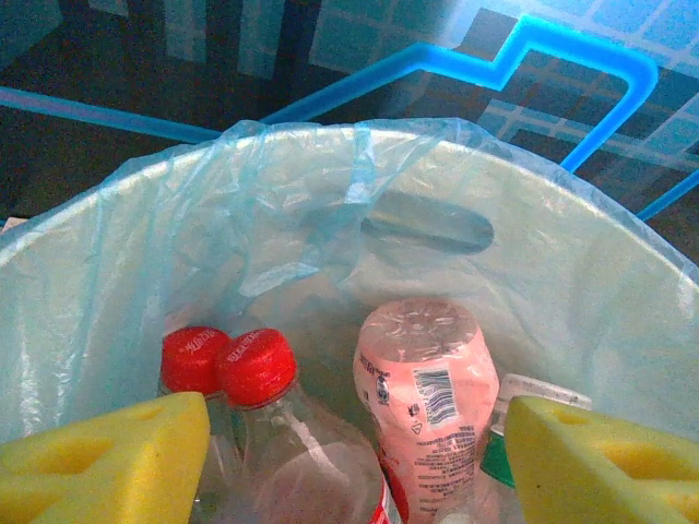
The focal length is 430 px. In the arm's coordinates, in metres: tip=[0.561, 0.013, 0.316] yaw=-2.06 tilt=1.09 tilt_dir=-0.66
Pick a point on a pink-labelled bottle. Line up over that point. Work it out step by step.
Pink-labelled bottle: pixel (426, 377)
Going straight down, the gripper lands at: (286, 470)
Offset right in the picture: about 0.056 m
Offset up in the picture: about 0.039 m
Picture right, in the arm's axes = (cos(yaw), sin(yaw)) = (cos(-2.06), sin(-2.06)) = (-0.470, -0.883)
Picture up, in the arm's axes = (-sin(yaw), cos(yaw)) = (0.883, -0.470)
Move = offset right * picture right + offset up * picture up = 0.056 * (-0.470, -0.883) + 0.039 * (0.883, -0.470) = (0.008, -0.068) m
Target = tip + move = (0.561, 0.013) + (0.008, -0.068) = (0.569, -0.055) m
Distance to move = sqrt(0.008^2 + (-0.068)^2) = 0.068 m
Lined up already (within 0.02 m)? 0.068 >= 0.02, so no
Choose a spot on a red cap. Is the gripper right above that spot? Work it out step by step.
Red cap: pixel (256, 368)
Going straight down, the gripper lands at: (286, 470)
Offset right in the picture: about -0.017 m
Offset up in the picture: about 0.030 m
Picture right, in the arm's axes = (cos(yaw), sin(yaw)) = (cos(-2.06), sin(-2.06)) = (-0.470, -0.883)
Picture up, in the arm's axes = (-sin(yaw), cos(yaw)) = (0.883, -0.470)
Move = offset right * picture right + offset up * picture up = -0.017 * (-0.470, -0.883) + 0.030 * (0.883, -0.470) = (0.034, 0.001) m
Target = tip + move = (0.561, 0.013) + (0.034, 0.001) = (0.595, 0.014) m
Distance to move = sqrt(0.034^2 + 0.001^2) = 0.034 m
Lined up (within 0.02 m)? 0.034 >= 0.02, so no
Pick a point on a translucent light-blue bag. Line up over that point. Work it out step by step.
Translucent light-blue bag: pixel (289, 228)
Going straight down, the gripper lands at: (286, 470)
Offset right in the picture: about -0.014 m
Offset up in the picture: about 0.077 m
Picture right, in the arm's axes = (cos(yaw), sin(yaw)) = (cos(-2.06), sin(-2.06)) = (-0.470, -0.883)
Picture up, in the arm's axes = (-sin(yaw), cos(yaw)) = (0.883, -0.470)
Move = offset right * picture right + offset up * picture up = -0.014 * (-0.470, -0.883) + 0.077 * (0.883, -0.470) = (0.075, -0.024) m
Target = tip + move = (0.561, 0.013) + (0.075, -0.024) = (0.636, -0.011) m
Distance to move = sqrt(0.075^2 + (-0.024)^2) = 0.079 m
Lined up already (within 0.02 m)? 0.079 >= 0.02, so no
